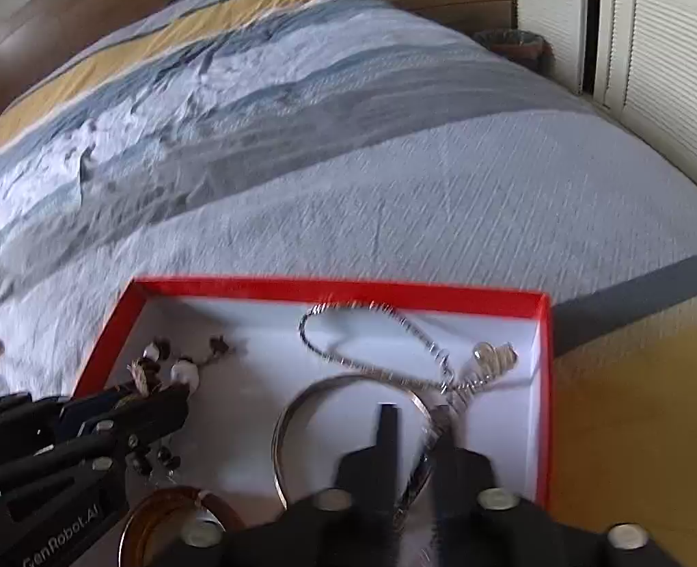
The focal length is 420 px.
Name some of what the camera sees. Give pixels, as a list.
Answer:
- silver chain necklace (363, 316)

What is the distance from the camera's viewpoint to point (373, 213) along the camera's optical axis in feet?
0.807

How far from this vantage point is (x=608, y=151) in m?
0.250

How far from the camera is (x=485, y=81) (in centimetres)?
36.0

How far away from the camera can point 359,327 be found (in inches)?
7.13

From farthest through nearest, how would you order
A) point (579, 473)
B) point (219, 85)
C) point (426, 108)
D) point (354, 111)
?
1. point (219, 85)
2. point (354, 111)
3. point (426, 108)
4. point (579, 473)

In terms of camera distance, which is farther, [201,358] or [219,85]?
[219,85]

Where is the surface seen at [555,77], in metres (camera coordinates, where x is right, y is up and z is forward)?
(0.675, 0.722, 1.193)

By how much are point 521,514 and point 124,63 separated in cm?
139.8

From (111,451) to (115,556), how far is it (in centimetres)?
7.3

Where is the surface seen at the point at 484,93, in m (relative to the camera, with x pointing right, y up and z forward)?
(0.116, 0.173, 0.338)

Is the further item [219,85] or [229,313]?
[219,85]

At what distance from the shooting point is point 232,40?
2.747 feet

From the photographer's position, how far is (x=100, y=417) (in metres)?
0.142

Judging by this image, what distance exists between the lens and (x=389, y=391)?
0.170 metres

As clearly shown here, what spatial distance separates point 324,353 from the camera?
18.7 cm

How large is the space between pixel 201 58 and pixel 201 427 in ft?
2.771

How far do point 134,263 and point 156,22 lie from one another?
1.272 meters
